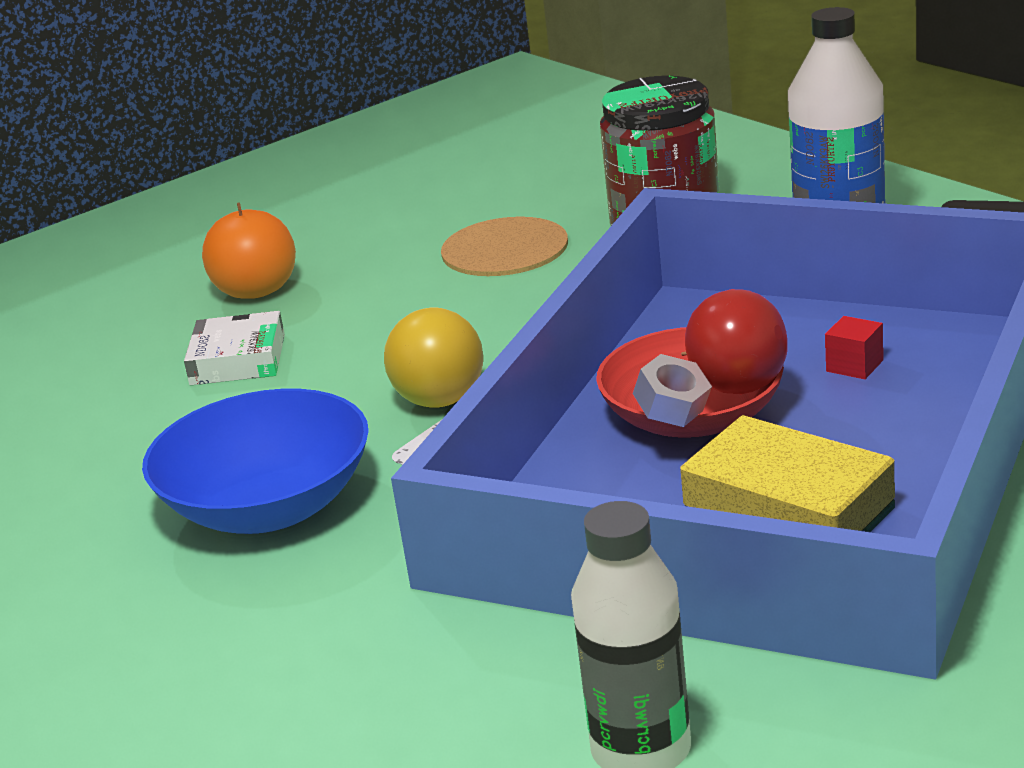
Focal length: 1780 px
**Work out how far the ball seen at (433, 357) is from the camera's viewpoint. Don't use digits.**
forty-six inches

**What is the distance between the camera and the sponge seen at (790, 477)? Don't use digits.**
forty inches

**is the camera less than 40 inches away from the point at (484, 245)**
nope

